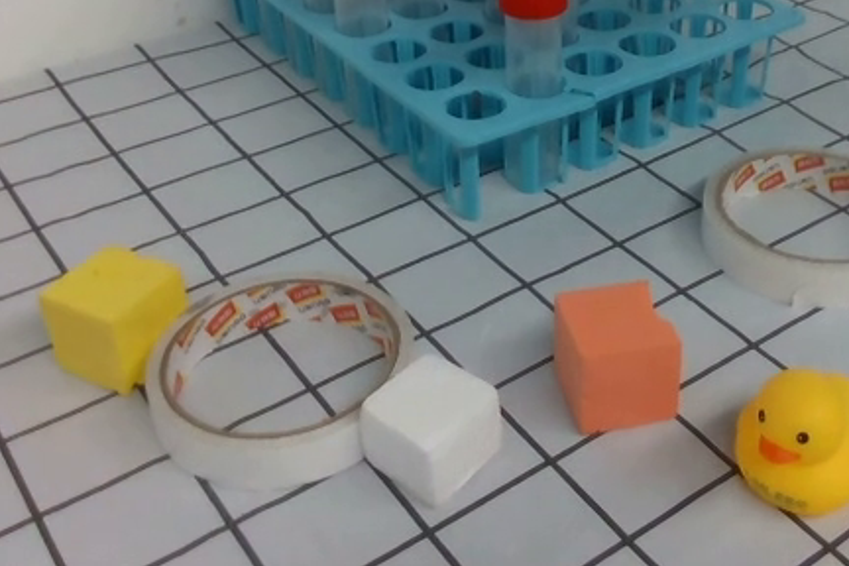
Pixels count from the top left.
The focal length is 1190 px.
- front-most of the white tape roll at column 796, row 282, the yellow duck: The yellow duck.
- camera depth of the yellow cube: 17 inches.
